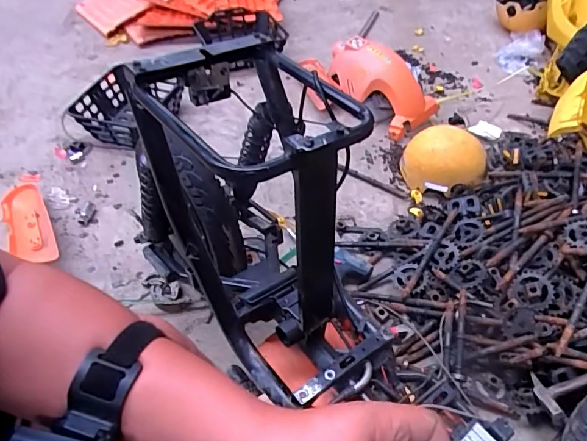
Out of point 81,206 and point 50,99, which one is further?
point 50,99

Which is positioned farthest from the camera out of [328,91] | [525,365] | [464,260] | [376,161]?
[376,161]

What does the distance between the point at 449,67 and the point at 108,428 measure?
1.98 metres

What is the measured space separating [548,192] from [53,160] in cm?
135.0

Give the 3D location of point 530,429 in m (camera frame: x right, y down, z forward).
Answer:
(0.467, 0.412, 0.860)

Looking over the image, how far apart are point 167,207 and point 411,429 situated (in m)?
0.46

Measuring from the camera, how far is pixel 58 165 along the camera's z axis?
136.3 cm

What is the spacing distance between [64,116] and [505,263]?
1349 millimetres

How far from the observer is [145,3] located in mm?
1914

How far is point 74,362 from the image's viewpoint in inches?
11.67

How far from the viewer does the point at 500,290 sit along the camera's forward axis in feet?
3.18

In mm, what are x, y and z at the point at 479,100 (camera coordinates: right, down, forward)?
(683, -437, 1662)

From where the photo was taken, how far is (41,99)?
1569 millimetres

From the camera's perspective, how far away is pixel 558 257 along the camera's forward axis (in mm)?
945

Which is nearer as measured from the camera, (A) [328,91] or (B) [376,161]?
(A) [328,91]

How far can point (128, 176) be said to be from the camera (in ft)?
4.43

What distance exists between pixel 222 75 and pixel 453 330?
0.69 meters

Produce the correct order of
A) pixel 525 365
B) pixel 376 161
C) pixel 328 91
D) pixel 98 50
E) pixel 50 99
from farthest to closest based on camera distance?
1. pixel 98 50
2. pixel 50 99
3. pixel 376 161
4. pixel 525 365
5. pixel 328 91

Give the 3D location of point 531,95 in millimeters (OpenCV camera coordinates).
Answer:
(894, -469, 1692)

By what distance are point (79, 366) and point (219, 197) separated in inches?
21.40

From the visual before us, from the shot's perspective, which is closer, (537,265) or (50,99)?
(537,265)

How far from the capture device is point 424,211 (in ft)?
3.93

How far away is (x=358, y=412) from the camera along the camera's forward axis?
0.28 m
